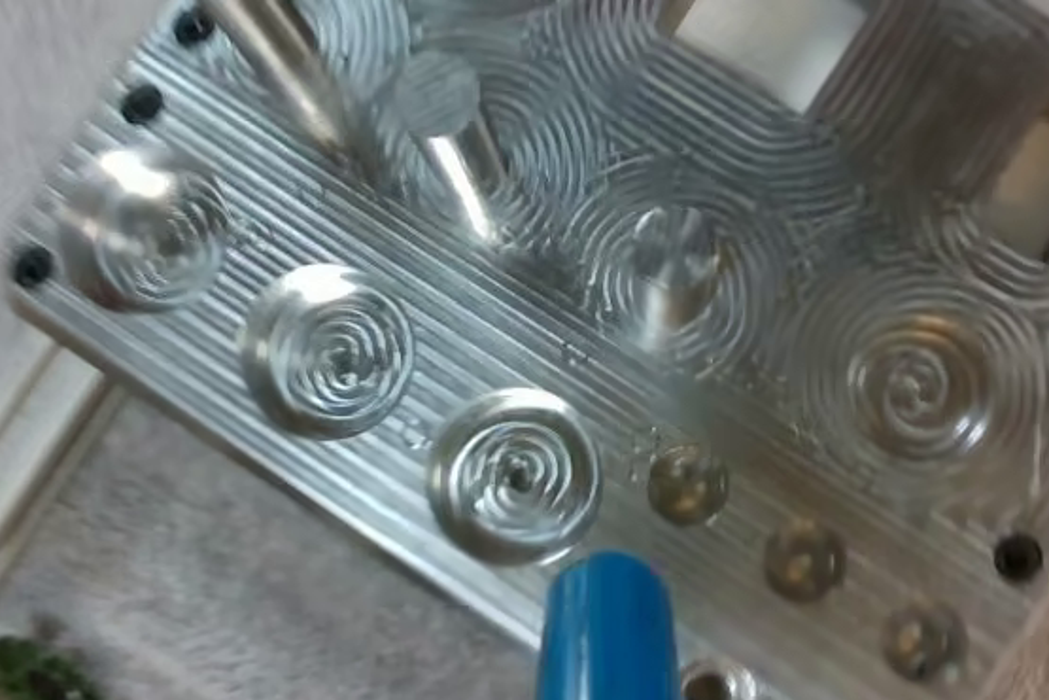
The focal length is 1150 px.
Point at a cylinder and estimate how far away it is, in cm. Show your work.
Position in the image: (271, 33)
Edges: (265, 83), (314, 44)
Span in pixels = √((314 − 265)² + (83 − 44)²) = 63 px
True span ≈ 1.5 cm
Distance from the camera = focal length × true span ÷ span in pixels = 1150 × 1.5 ÷ 63 = 27.4 cm
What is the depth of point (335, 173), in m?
0.272
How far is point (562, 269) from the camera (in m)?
0.274
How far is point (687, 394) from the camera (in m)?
0.267
